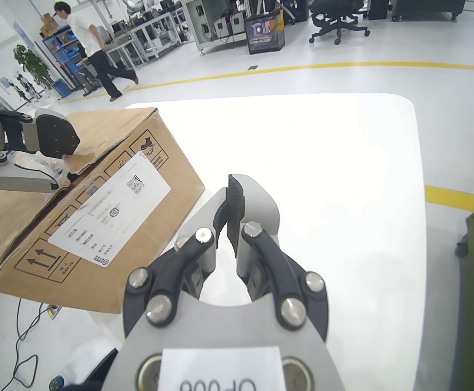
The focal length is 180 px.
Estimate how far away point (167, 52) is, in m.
4.246
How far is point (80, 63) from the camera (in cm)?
397.8
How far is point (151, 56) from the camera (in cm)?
420.9
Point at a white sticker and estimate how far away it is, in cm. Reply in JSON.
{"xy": [110, 217], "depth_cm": 20.4}
